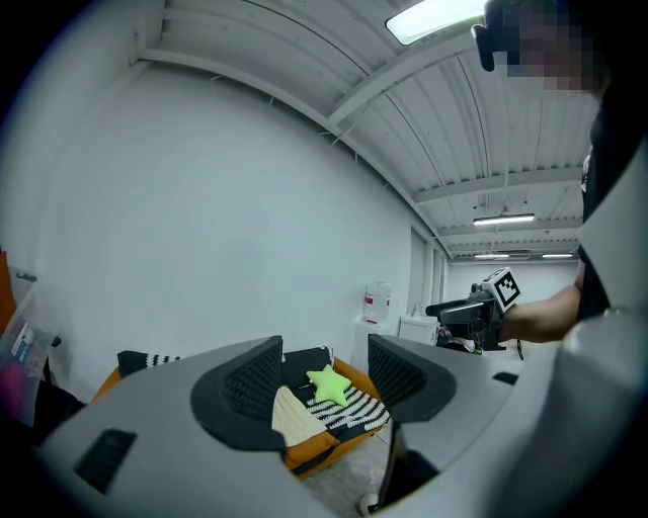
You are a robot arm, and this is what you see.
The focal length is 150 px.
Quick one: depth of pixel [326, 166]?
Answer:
Approximately 146.7 centimetres.
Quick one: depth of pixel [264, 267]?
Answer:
Approximately 104.5 centimetres.
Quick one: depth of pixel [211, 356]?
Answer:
Approximately 5.9 centimetres.
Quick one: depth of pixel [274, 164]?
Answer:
Approximately 111.8 centimetres.
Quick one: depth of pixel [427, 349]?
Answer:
Approximately 5.8 centimetres.
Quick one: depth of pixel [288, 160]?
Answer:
Approximately 119.7 centimetres.
